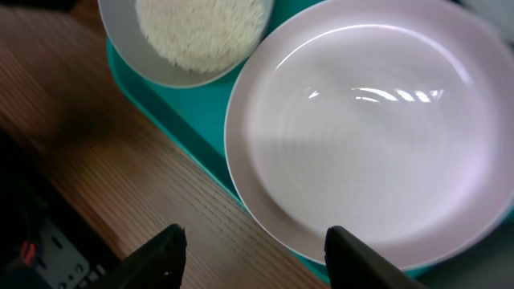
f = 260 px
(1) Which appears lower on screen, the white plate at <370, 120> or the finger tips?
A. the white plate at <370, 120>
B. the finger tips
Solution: B
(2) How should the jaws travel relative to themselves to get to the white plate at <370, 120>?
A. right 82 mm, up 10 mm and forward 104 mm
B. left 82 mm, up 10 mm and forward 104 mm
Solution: A
